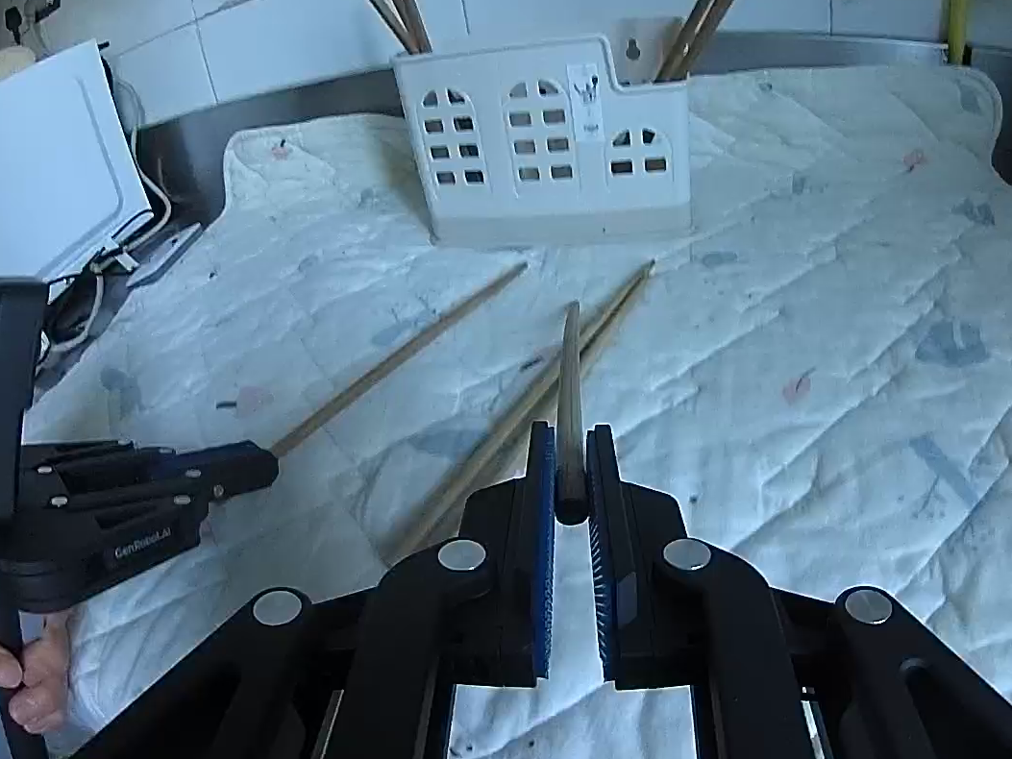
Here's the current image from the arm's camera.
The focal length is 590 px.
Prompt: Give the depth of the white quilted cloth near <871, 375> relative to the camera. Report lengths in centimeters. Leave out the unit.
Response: 25.8

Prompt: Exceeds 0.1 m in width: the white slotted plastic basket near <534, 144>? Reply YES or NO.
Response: YES.

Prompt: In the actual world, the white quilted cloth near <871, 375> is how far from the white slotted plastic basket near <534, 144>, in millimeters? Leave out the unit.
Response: 245

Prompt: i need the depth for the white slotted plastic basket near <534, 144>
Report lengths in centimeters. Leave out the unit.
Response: 37.4

